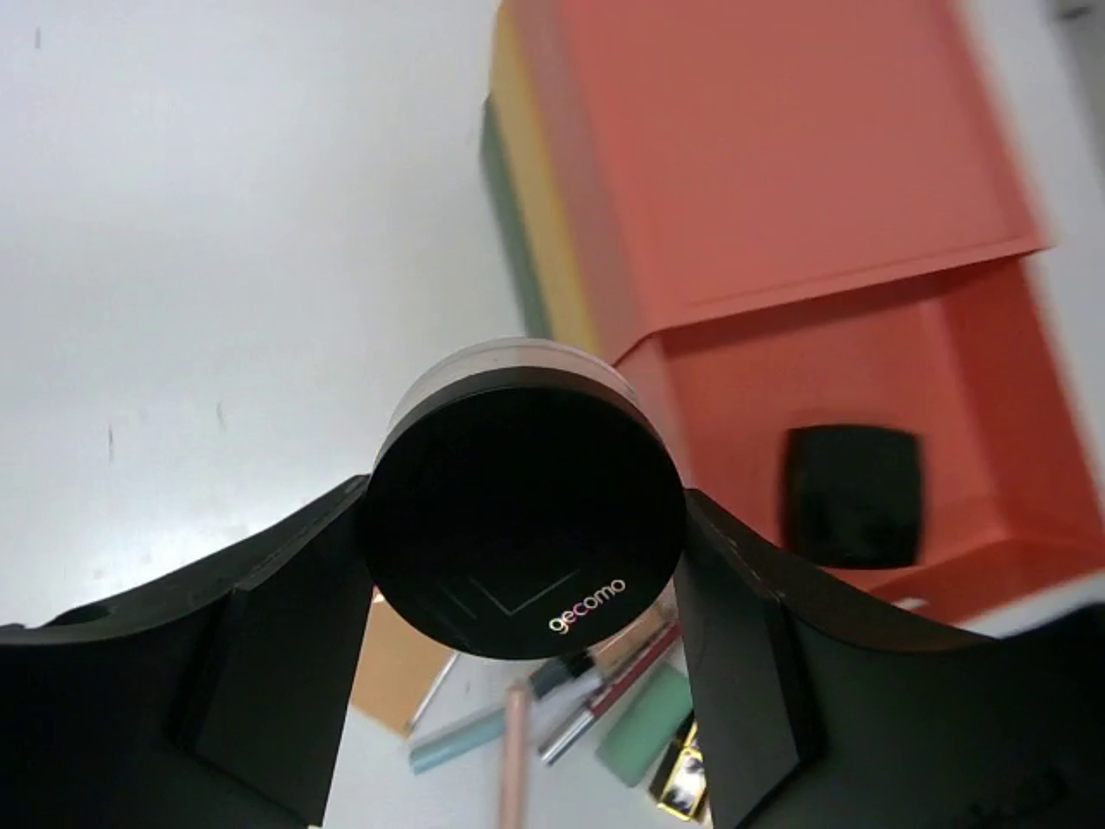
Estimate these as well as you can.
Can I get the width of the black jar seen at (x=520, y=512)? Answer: Around 2.4 in across.
